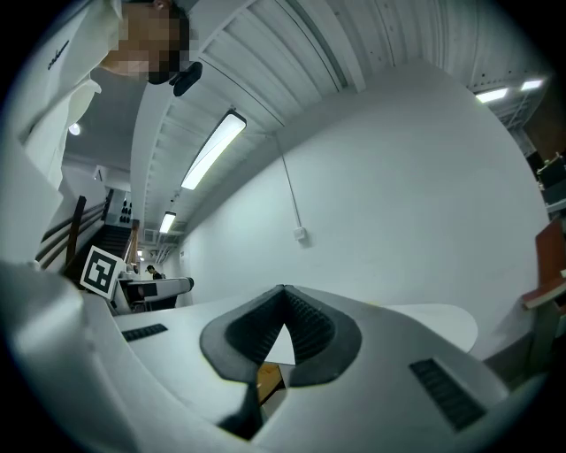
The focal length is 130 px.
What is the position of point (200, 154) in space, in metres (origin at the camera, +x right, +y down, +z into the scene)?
(-0.885, -0.718, 1.172)

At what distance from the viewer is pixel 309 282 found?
988 millimetres

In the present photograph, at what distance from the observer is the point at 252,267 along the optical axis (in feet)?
4.651

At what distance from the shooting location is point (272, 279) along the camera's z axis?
48.03 inches

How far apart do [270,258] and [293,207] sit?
1.784 ft

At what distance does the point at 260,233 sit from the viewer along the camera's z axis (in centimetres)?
141.5

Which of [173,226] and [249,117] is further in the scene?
[173,226]

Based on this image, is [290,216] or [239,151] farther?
[239,151]

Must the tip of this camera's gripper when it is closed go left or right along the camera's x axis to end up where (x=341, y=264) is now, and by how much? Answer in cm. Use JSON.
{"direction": "right", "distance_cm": 40.4}

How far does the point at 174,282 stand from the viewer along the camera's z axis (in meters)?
0.219

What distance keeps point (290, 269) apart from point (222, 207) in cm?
159.4

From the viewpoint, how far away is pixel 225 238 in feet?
6.184

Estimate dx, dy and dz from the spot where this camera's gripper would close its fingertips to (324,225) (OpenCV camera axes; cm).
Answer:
(30.7, -3.6, 89.0)

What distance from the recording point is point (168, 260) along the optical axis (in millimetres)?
4344

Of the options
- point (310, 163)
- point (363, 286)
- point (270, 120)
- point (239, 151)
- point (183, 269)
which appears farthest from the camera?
point (183, 269)

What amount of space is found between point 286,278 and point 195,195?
252.9 centimetres

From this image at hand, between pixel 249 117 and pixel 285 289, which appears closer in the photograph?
pixel 285 289

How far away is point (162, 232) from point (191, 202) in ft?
4.681

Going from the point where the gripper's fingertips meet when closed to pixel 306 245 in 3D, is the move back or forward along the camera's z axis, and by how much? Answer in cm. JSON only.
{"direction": "forward", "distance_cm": 95.5}

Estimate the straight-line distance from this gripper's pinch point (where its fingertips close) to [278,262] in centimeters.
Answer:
115.0

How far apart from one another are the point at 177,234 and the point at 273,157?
4087 mm

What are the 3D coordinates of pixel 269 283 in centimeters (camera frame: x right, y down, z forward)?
(-15.3, 59.6, 123.9)

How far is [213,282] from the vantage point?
1.966 meters

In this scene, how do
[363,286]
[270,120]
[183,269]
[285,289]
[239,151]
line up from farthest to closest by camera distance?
[183,269] → [239,151] → [270,120] → [363,286] → [285,289]

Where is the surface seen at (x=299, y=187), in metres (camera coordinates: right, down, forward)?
(0.132, -0.329, 1.197)

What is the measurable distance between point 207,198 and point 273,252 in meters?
2.224

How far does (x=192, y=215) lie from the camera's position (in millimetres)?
3197
